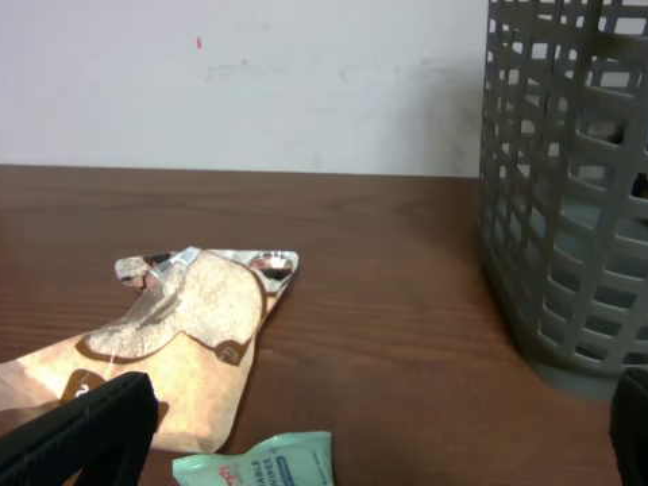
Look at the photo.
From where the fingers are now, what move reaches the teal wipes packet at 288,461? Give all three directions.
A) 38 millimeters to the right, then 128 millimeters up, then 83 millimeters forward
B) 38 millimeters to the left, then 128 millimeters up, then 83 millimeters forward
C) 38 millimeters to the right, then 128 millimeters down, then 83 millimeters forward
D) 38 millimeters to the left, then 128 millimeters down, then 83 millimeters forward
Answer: D)
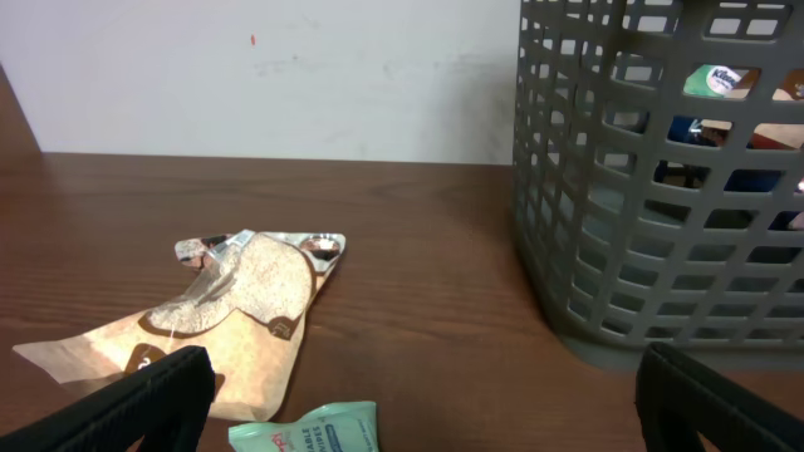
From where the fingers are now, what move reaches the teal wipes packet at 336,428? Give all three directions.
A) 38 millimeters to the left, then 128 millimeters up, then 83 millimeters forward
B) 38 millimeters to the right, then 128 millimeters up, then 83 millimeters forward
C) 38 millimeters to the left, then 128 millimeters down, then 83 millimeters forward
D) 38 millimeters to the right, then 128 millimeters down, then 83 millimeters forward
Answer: C)
